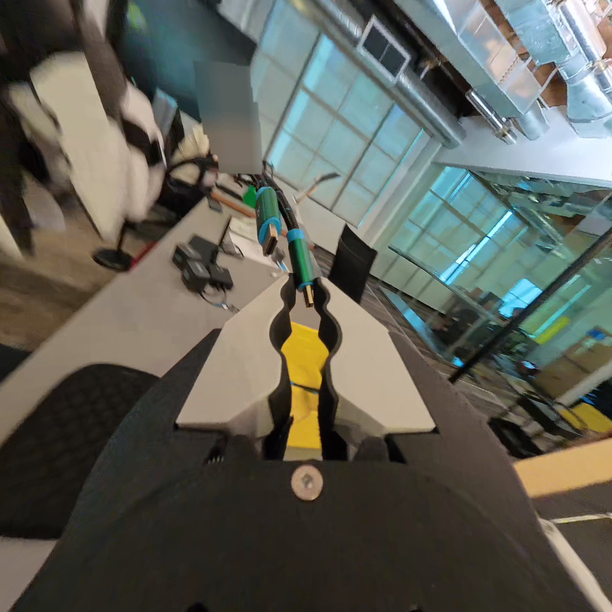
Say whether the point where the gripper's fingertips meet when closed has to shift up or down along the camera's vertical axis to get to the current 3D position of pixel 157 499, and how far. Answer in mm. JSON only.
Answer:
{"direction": "down", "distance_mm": 50}

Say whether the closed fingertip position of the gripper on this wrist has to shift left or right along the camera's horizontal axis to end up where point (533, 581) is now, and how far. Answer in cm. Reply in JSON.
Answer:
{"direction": "right", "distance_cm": 3.4}

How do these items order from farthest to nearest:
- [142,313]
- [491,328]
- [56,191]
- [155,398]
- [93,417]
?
[491,328] > [142,313] > [93,417] > [56,191] > [155,398]

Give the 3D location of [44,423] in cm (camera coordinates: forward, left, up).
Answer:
(26.4, 26.9, -12.0)

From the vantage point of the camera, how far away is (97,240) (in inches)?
70.39

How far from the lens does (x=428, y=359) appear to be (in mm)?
3481

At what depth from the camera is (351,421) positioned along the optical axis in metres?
0.069

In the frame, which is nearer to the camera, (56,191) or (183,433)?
(183,433)

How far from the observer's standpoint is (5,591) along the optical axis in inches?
7.50

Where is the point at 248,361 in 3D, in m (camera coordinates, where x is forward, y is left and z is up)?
(0.081, 0.018, -0.018)

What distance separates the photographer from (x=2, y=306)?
1093 millimetres

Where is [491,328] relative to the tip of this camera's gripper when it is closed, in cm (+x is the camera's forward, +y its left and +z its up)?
(373.4, -280.0, -36.0)

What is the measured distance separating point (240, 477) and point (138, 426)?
3.1 centimetres

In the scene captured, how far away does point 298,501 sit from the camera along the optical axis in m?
0.047

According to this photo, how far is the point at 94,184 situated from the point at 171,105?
1.715 m

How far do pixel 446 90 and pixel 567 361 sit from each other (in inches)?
190.04

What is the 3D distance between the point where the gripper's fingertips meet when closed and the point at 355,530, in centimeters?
12.1

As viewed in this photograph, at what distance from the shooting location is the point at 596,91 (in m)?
2.160

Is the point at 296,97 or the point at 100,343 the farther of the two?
the point at 296,97

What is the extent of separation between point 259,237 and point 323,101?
5298 millimetres

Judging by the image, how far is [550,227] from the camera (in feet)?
15.559

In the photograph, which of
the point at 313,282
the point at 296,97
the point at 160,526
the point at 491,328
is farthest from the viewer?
the point at 296,97

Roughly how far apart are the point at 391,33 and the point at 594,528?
16.878ft

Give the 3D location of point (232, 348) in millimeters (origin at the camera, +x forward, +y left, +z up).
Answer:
(86, 25, -14)

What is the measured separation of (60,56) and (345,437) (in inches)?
8.87

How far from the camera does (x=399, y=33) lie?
3.492 meters

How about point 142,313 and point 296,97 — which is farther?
point 296,97
